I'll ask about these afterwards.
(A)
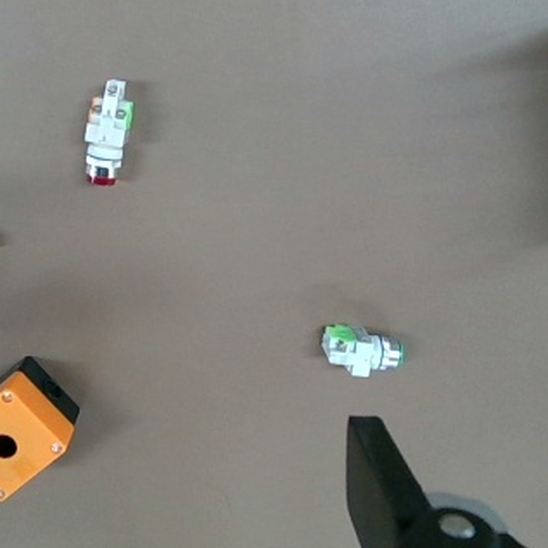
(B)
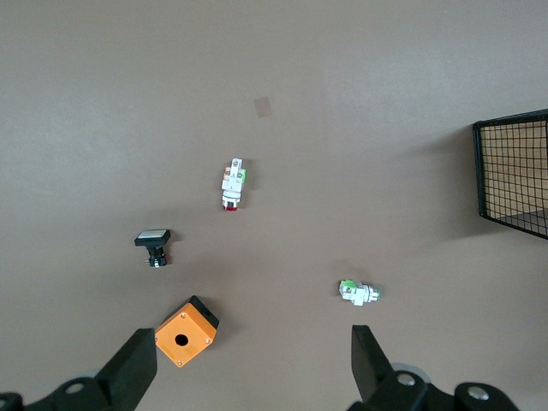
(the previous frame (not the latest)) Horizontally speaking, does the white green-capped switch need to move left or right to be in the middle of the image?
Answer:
left
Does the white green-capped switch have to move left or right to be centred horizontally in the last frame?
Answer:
left
